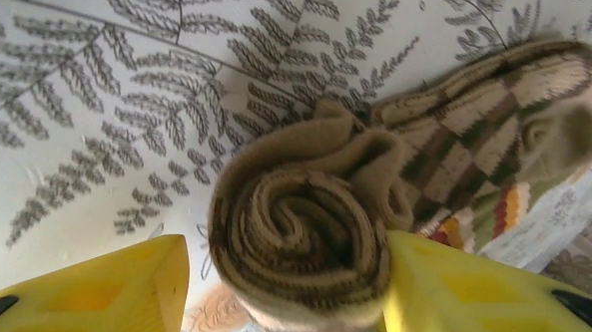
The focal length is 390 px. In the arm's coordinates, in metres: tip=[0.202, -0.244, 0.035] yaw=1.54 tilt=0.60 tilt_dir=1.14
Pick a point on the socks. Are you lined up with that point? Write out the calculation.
Socks: pixel (302, 240)
Where the gripper would land if lowered straight down: (239, 191)
Gap right in the picture ~ 0.002 m
Gap up in the picture ~ 0.009 m (as if seen from straight overhead; perspective puts the point's pixel below the landing spot)
Picture right, in the arm's axes = (cos(yaw), sin(yaw)) = (cos(1.54), sin(1.54)) = (0.031, 1.000)
Picture up, in the arm's axes = (-sin(yaw), cos(yaw)) = (-1.000, 0.031)
Move = gap right * picture right + gap up * picture up = 0.002 * (0.031, 1.000) + 0.009 * (-1.000, 0.031) = (-0.009, 0.002) m
Target = tip + move = (0.202, -0.244) + (-0.009, 0.002) = (0.193, -0.242) m
Length of the move = sqrt((-0.009)**2 + 0.002**2) = 0.009 m
Lined up (within 0.02 m)? 0.009 < 0.02, so yes
